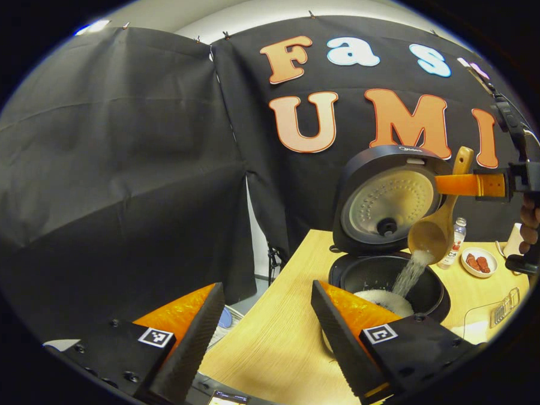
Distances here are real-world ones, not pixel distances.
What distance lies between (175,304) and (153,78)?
854 millimetres

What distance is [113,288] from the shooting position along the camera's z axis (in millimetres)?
392

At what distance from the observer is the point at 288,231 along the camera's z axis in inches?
45.48

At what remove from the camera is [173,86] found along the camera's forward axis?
0.599 m

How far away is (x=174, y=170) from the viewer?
63.4 cm

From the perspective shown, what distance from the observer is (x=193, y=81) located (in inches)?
27.57

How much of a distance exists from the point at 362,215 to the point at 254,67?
1004 mm

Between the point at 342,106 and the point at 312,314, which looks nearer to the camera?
the point at 312,314

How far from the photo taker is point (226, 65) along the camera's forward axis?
2.756 ft

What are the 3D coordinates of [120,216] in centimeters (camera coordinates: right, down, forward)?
(-43.4, 4.5, 43.2)

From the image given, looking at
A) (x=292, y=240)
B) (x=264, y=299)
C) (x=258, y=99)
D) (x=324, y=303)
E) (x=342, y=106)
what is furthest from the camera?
(x=292, y=240)

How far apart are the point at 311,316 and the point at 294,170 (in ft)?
2.401

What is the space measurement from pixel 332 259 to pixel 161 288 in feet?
2.138

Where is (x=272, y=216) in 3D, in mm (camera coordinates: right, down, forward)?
(16, 92, 1126)

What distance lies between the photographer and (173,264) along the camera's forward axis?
0.638 m

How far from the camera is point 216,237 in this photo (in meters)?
0.889

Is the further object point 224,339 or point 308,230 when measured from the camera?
point 308,230
